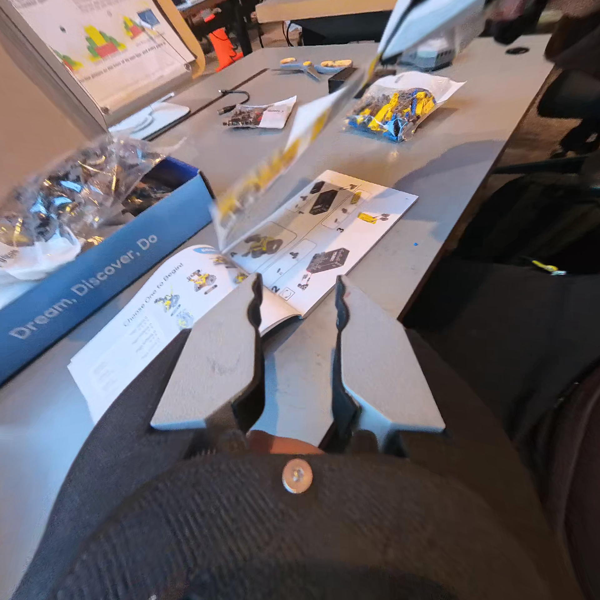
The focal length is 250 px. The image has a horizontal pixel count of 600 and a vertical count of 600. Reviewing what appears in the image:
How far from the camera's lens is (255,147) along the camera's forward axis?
412mm

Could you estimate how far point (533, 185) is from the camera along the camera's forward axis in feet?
1.997

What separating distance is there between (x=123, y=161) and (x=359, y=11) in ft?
2.230

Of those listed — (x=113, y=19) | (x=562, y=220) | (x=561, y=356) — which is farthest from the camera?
(x=562, y=220)

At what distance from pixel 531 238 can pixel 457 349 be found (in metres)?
0.591

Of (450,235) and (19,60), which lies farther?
(19,60)

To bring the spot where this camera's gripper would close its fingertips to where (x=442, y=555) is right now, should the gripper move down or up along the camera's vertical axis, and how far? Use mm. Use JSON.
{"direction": "down", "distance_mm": 56}

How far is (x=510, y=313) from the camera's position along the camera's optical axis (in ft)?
0.894

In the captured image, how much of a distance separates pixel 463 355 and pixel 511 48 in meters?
0.569

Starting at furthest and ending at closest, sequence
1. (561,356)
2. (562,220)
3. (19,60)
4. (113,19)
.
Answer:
(562,220)
(113,19)
(19,60)
(561,356)

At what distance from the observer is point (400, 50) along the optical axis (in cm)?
18.4

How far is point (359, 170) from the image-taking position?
32.4cm

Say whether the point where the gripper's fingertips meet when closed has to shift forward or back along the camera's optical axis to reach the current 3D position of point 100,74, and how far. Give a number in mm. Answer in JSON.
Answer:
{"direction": "forward", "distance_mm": 267}

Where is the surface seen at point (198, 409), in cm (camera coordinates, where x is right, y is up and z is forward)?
(-2.7, -2.9, 6.6)

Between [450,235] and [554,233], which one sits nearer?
[450,235]

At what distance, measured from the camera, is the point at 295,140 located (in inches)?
7.91

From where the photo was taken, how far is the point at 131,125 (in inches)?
21.97

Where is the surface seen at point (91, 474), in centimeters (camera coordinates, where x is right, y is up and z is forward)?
(-4.4, -3.7, 5.3)

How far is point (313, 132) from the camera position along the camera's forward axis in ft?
0.655

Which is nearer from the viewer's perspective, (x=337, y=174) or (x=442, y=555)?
(x=442, y=555)

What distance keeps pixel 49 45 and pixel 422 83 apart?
1.830 ft

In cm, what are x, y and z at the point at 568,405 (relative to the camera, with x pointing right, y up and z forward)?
(22.4, -8.8, 21.0)

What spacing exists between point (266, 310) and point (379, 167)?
25.1cm

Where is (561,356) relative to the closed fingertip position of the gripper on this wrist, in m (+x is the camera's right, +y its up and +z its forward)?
(0.241, -0.067, 0.080)

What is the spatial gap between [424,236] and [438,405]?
21.5 cm

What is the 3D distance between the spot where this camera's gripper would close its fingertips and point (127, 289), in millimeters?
229

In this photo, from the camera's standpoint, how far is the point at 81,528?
0.151 feet
